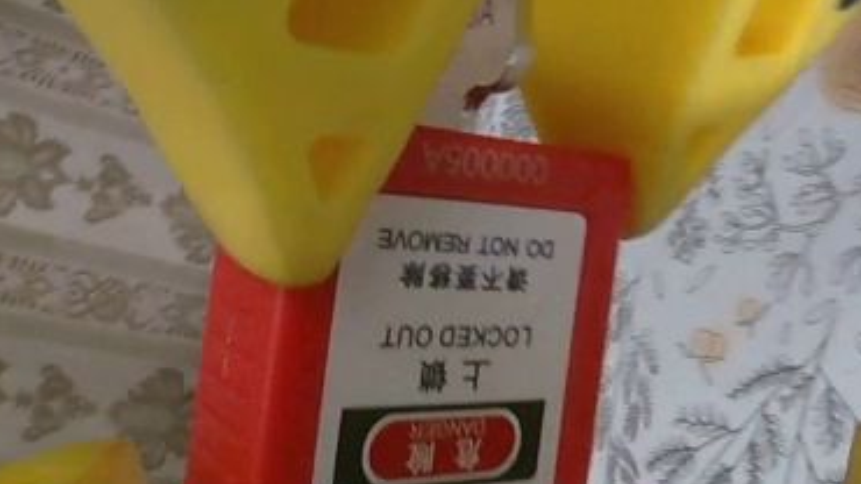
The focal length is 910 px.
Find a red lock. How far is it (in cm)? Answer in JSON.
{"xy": [394, 445], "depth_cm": 8.3}
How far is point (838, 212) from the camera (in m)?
0.273
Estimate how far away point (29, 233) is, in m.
0.582
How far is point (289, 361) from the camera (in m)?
0.077
